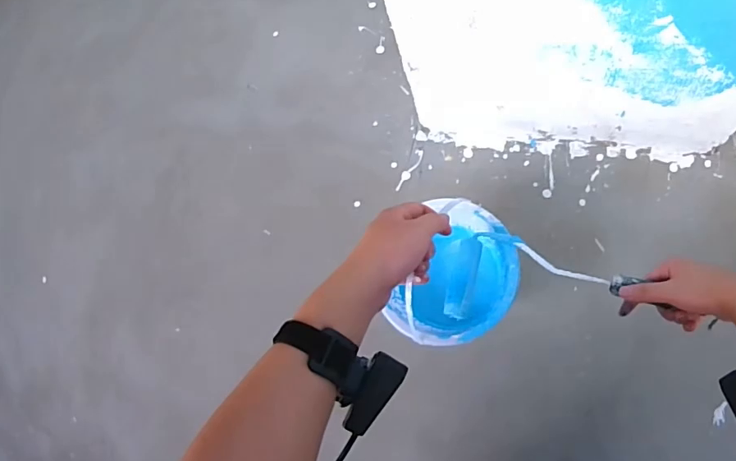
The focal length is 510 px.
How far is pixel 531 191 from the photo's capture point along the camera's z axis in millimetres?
730

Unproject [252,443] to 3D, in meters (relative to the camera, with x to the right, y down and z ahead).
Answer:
(-0.078, 0.126, 0.287)

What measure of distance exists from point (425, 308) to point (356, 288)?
9.98 inches

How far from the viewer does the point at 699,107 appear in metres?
0.554

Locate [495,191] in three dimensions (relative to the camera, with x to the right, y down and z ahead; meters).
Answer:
(0.190, -0.059, 0.744)

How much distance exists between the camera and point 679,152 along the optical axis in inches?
25.99

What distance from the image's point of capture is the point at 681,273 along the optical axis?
448mm

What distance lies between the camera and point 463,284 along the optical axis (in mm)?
581

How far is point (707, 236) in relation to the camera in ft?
2.094

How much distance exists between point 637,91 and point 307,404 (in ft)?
1.732

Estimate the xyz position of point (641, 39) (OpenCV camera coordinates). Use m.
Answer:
(0.280, -0.210, 0.457)

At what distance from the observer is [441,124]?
0.751m

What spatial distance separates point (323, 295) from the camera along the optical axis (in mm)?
390

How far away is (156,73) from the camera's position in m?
0.947
